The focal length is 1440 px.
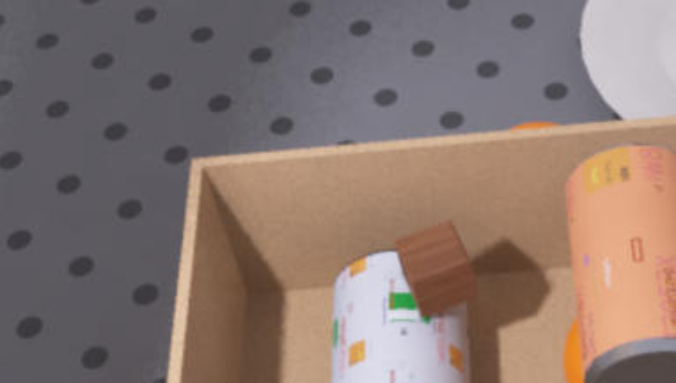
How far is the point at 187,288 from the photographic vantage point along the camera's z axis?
2.388ft

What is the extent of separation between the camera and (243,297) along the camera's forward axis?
0.857 meters

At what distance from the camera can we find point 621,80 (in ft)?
3.014

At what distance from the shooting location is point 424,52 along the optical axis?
0.982 metres

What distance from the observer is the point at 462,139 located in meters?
0.764

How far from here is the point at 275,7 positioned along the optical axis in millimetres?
1035
